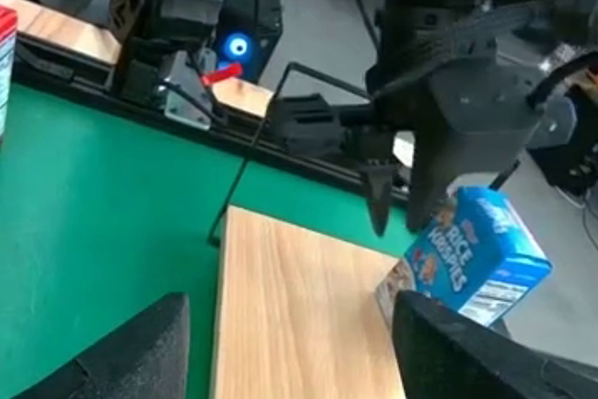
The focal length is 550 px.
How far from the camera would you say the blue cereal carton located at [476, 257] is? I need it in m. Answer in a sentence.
The blue cereal carton located at [476, 257] is at a depth of 0.357 meters.

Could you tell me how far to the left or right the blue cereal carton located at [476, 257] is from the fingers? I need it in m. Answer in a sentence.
To be in line with the blue cereal carton located at [476, 257], the fingertips should slide 0.136 meters to the right.

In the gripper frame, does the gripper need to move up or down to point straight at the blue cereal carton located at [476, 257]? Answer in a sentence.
For pointing at the blue cereal carton located at [476, 257], the required vertical shift in the gripper frame is down.

